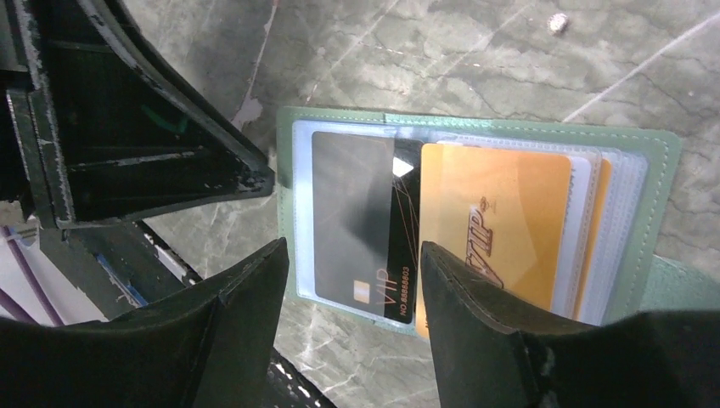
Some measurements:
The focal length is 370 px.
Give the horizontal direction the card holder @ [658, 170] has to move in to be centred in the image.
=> left
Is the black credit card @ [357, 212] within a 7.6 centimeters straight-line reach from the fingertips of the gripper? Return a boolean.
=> true
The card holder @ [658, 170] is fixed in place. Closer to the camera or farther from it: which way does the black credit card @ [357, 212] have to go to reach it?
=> closer
